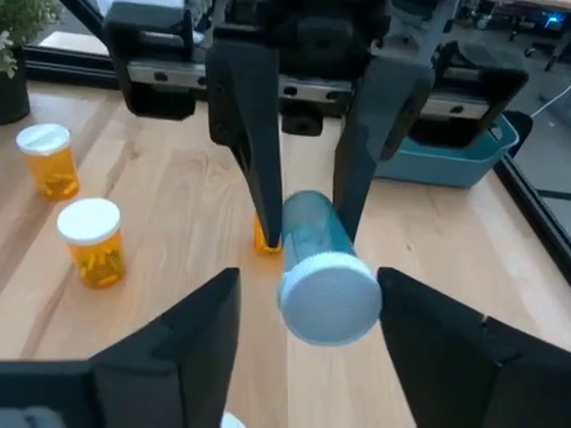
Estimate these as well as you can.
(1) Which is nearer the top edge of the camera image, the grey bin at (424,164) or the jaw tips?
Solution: the grey bin at (424,164)
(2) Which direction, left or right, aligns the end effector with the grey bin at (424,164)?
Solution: right
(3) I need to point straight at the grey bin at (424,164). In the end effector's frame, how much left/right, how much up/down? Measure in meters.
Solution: 0.172 right / 0.049 down
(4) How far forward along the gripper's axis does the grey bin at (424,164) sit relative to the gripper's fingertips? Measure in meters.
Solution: 0.356
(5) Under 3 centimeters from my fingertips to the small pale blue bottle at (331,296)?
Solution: yes
